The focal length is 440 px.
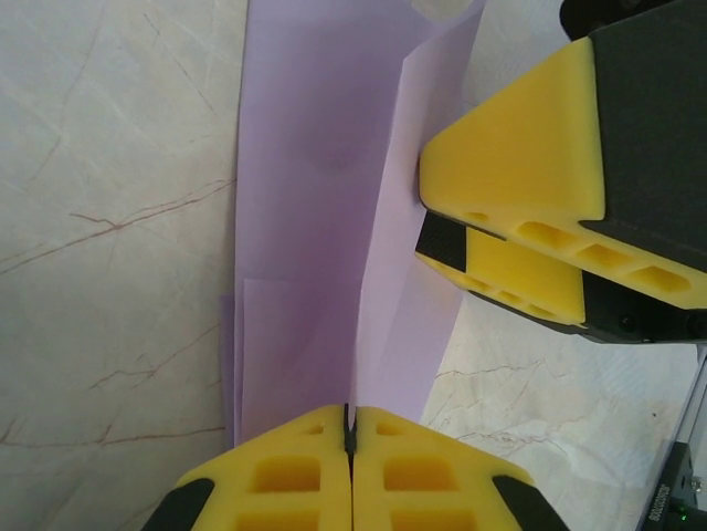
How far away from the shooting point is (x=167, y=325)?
0.09m

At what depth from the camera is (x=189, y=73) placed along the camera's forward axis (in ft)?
0.31

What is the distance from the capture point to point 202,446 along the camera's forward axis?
9.2 cm

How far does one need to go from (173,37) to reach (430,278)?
0.10m

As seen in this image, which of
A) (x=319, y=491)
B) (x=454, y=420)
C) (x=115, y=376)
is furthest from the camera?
(x=454, y=420)

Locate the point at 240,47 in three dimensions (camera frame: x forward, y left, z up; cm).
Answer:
(10.4, 2.6, 5.3)

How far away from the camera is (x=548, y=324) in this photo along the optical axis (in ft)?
0.50

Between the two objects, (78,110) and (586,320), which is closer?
(78,110)

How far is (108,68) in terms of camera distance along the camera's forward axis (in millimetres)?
83

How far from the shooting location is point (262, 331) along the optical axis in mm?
103

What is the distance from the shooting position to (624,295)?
5.34 inches

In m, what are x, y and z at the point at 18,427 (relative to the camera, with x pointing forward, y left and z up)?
(0.071, 0.054, -0.026)

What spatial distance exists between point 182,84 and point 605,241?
90 millimetres

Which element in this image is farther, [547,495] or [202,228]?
[547,495]

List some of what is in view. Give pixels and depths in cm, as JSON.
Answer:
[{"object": "folded lavender sheet", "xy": [310, 221], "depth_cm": 11.5}]

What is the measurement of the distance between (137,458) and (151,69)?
0.256 ft

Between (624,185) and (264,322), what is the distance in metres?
0.08

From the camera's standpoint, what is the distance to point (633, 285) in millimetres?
90
